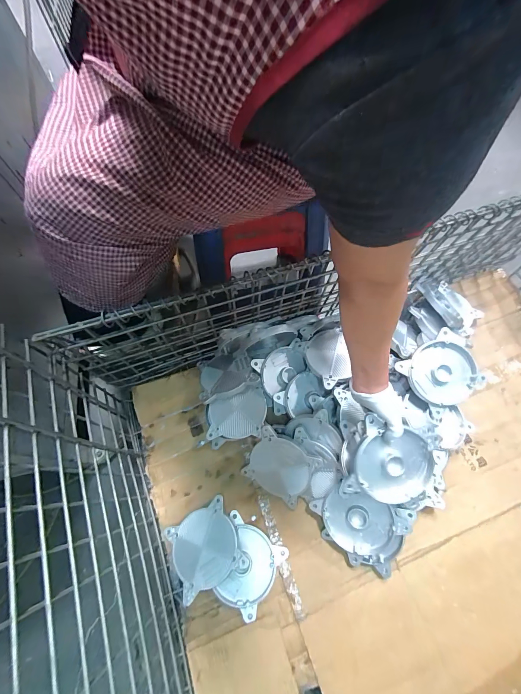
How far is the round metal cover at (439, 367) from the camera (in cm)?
65.3
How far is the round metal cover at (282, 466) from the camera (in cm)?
65.6
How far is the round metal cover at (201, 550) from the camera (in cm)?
61.6
